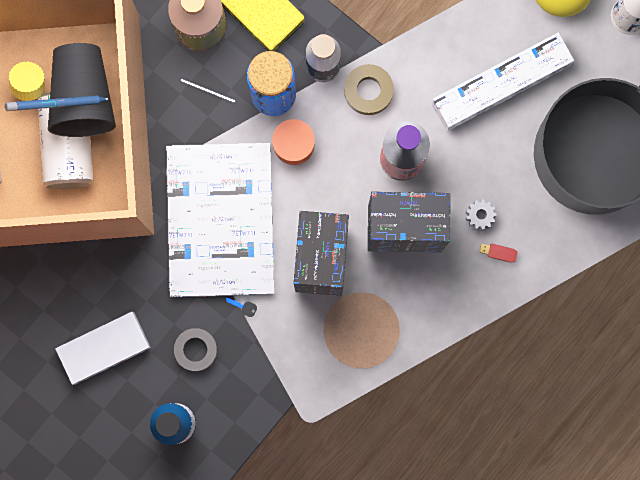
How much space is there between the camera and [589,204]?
7.169 feet

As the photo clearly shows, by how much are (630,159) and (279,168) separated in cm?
47.1

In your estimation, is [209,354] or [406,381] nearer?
[209,354]

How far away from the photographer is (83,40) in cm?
230.1

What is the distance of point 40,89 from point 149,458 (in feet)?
1.660

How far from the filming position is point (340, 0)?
295.4 centimetres

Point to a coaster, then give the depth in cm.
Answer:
[361, 330], 226.1 cm

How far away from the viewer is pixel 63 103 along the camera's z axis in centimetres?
212.4

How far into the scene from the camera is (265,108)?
88.03 inches

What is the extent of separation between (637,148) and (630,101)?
6.5 centimetres

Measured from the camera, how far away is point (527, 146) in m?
2.288

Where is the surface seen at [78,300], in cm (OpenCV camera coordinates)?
(-32.2, 8.1, 226.9)

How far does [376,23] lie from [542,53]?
2.383ft

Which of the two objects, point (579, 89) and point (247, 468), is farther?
point (247, 468)

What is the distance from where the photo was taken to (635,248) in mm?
2911

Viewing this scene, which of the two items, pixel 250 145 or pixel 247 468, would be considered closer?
pixel 250 145

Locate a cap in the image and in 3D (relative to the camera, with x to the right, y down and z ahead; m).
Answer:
[26, 81], at (-0.383, -0.207, 2.222)

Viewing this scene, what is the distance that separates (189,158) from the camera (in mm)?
2273

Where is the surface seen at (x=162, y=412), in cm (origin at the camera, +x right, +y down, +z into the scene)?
(-19.9, 21.8, 215.1)
